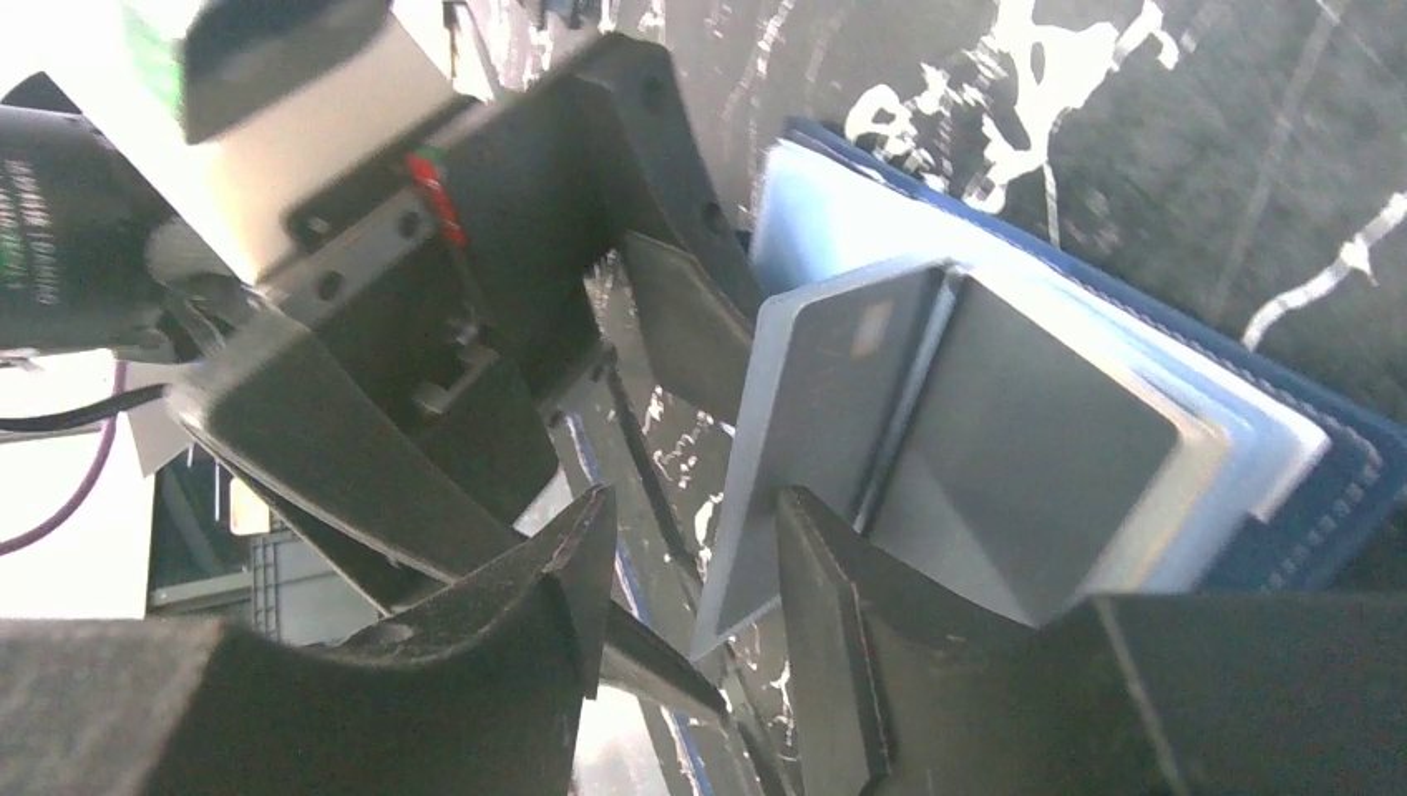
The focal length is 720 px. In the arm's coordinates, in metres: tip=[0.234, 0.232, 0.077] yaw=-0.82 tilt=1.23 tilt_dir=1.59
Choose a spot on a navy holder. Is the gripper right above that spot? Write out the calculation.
Navy holder: at (1311, 498)
Going straight down, the gripper lands at: (861, 471)
Gap right in the picture ≈ 0.079 m
Gap up in the picture ≈ 0.014 m, ignoring height (the point only appears below the landing spot because of the viewpoint)
Picture right, in the arm's axes = (cos(yaw), sin(yaw)) = (cos(-0.82), sin(-0.82)) = (0.682, -0.731)
Picture up, in the arm's axes = (-sin(yaw), cos(yaw)) = (0.731, 0.682)
Move = gap right × picture right + gap up × picture up = 0.079 × (0.682, -0.731) + 0.014 × (0.731, 0.682) = (0.064, -0.048) m
Goal = tip + move = (0.234, 0.232) + (0.064, -0.048) = (0.298, 0.184) m
Distance to move = √(0.064² + (-0.048)²) = 0.080 m
Lined up (within 0.02 m)? 0.080 ≥ 0.02, so no
